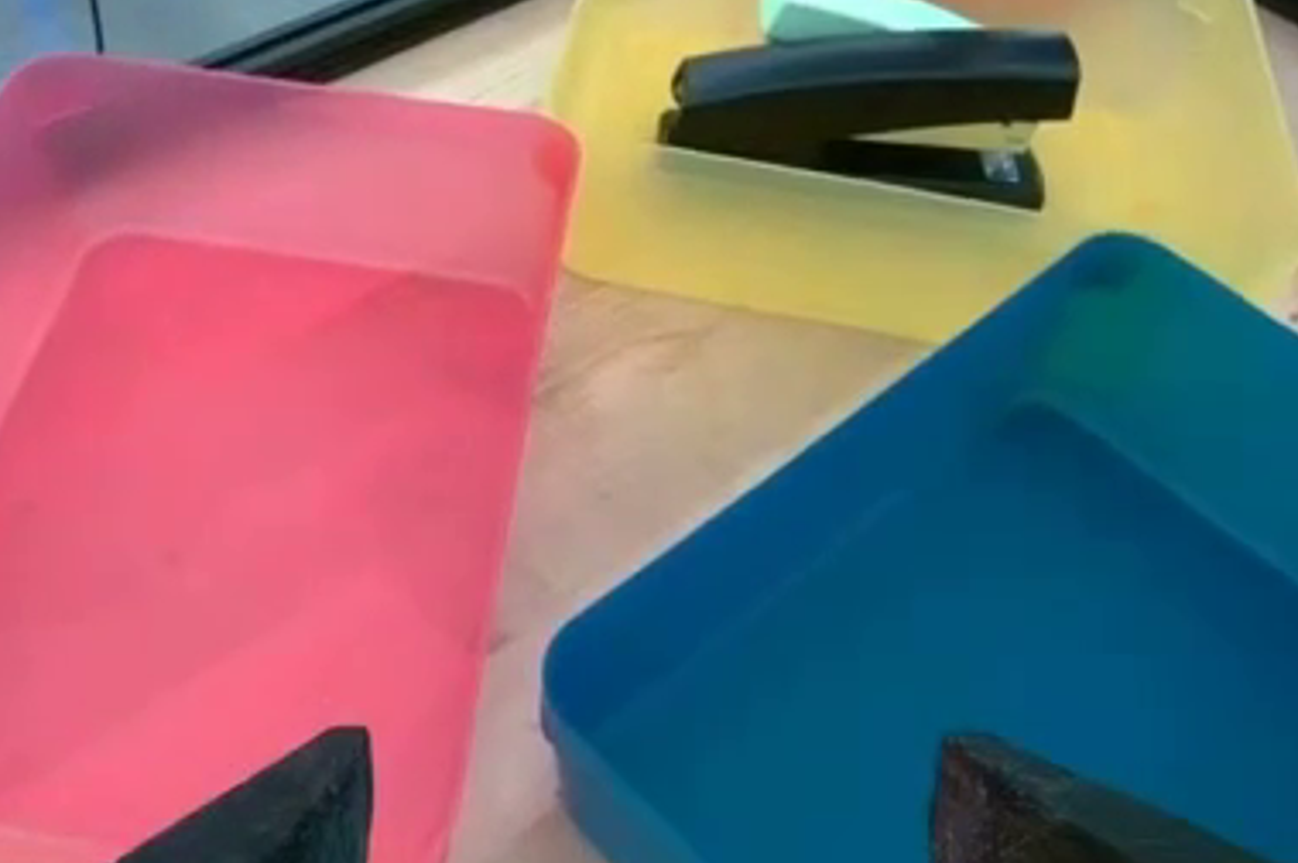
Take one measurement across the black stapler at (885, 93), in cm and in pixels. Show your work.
True size ≈ 13.6 cm
Endpoints: (685, 58), (1043, 122)
Size in the image = √((1043 - 685)² + (122 - 58)²) = 364 px
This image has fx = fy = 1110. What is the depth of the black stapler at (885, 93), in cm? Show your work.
Depth = focal length · true size / size in the image = 1110 · 13.6 / 364 = 41.5 cm
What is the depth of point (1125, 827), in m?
0.08
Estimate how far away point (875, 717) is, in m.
0.33
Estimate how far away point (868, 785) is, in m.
0.31
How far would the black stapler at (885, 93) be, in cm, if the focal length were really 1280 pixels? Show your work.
Depth = focal length · true size / size in the image = 1280 · 13.6 / 364 = 47.8 cm
